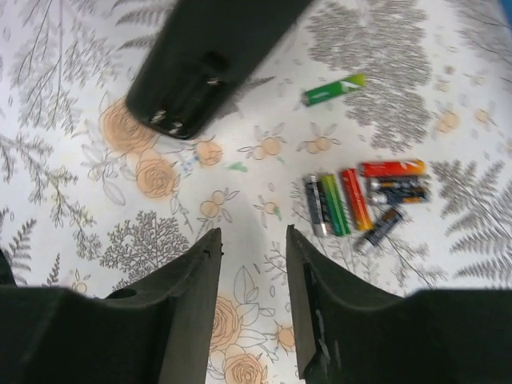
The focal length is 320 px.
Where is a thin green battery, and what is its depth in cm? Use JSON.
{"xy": [340, 227], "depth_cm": 21.1}
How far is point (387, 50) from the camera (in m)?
0.226
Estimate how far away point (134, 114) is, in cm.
17.0
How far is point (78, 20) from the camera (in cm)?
21.8
